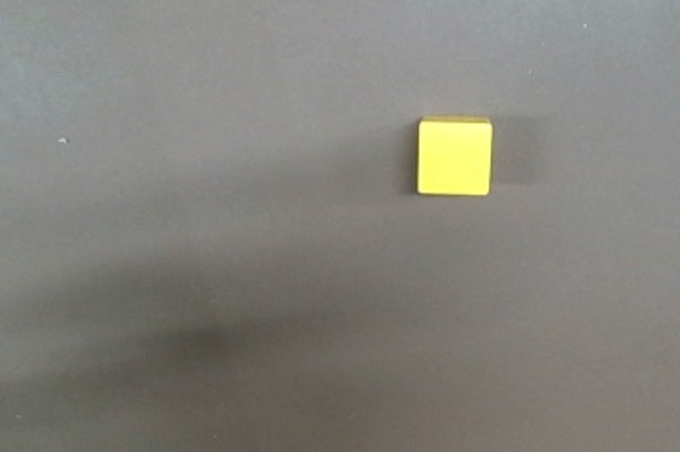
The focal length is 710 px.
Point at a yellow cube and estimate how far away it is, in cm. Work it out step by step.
Position in the image: (453, 144)
Endpoints: (453, 193), (456, 117)
Apparent span = sqrt((456 - 453)**2 + (193 - 117)**2) = 76 px
Real span ~ 5.1 cm
Distance from the camera = focal length * real span / apparent span = 710 * 5.1 / 76 = 47.6 cm
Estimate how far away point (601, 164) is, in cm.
52.7
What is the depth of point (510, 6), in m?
0.494
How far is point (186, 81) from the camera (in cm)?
52.4
